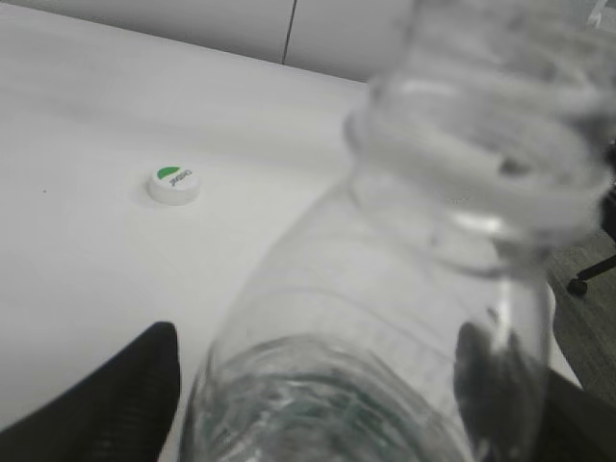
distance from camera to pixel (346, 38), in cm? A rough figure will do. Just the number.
65

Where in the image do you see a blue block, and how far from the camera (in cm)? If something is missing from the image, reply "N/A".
N/A

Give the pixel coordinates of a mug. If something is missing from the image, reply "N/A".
N/A

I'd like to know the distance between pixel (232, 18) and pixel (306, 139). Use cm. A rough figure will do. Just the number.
27

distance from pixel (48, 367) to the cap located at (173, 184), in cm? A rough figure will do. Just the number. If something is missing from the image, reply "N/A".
15

